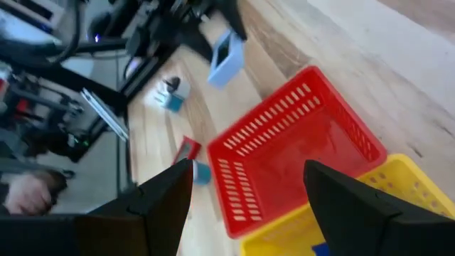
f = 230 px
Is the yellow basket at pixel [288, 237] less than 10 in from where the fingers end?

yes

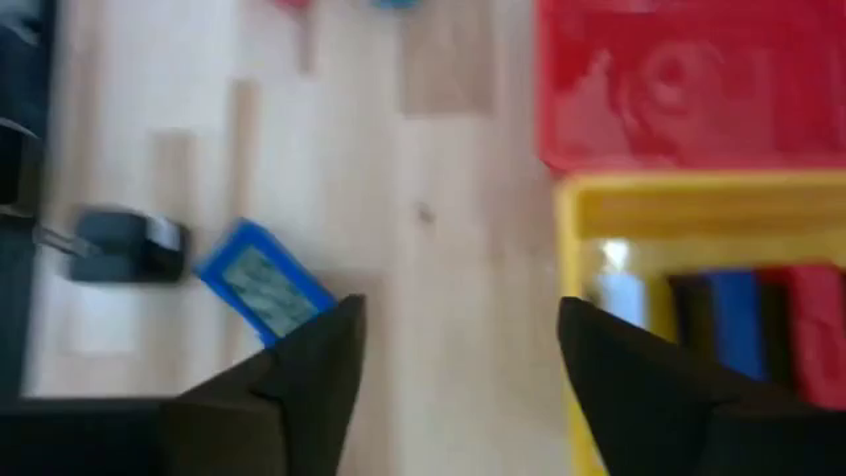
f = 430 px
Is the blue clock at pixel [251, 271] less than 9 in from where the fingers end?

yes

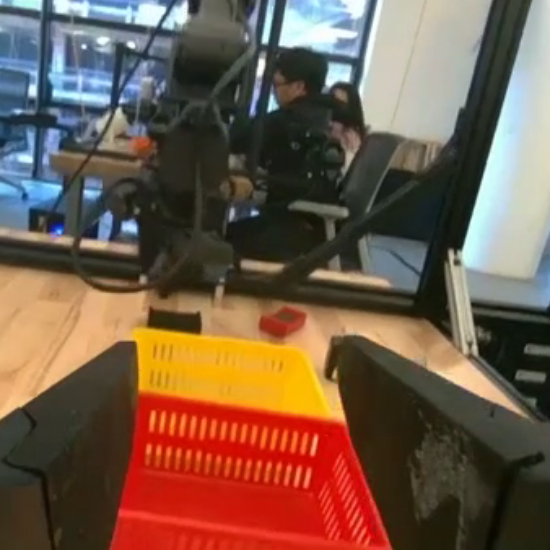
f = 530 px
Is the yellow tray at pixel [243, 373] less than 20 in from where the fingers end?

yes

